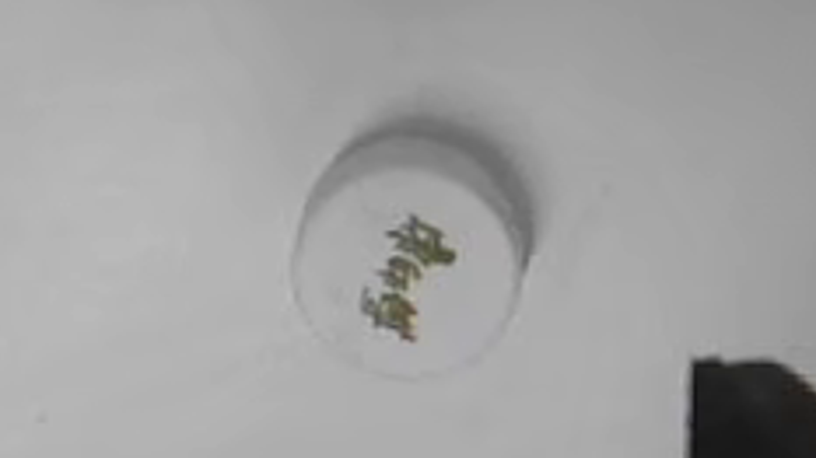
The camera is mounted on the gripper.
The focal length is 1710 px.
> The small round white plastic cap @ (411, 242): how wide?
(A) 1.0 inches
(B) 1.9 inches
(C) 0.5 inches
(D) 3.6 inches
(A)
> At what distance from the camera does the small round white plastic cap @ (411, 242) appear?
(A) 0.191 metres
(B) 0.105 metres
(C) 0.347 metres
(A)
